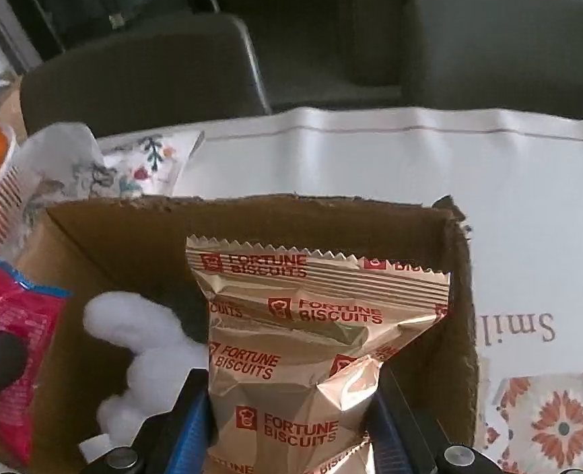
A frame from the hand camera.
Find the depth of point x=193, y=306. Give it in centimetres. Looks like 27.4cm.
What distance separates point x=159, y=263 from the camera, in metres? It's roughly 0.253m from the lens.
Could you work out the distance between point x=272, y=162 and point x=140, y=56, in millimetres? Straight line: 223mm.
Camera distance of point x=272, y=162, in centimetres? Estimated at 42.2cm.
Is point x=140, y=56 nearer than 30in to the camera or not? Yes
